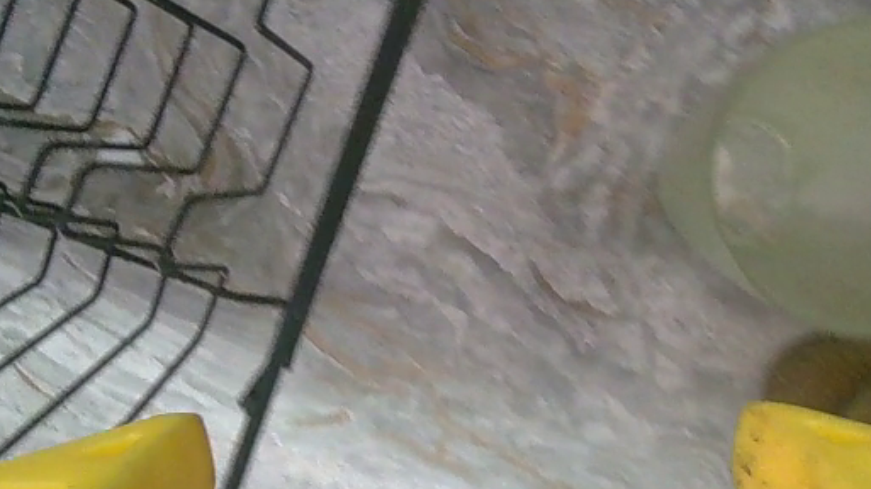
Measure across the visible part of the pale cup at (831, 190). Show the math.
Real size ≈ 7.6 cm
Endpoints: (831, 24), (831, 330)
Size in pixels = 330 − 24 = 306 px
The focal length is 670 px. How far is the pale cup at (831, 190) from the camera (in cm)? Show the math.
Distance = focal length × real size ÷ size in pixels = 670 × 7.6 ÷ 306 = 16.6 cm
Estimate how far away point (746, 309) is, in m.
0.275
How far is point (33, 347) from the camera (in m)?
0.297
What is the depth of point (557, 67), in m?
0.279
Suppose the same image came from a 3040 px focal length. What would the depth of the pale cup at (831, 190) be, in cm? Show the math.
Distance = focal length × real size ÷ size in pixels = 3040 × 7.6 ÷ 306 = 75.5 cm
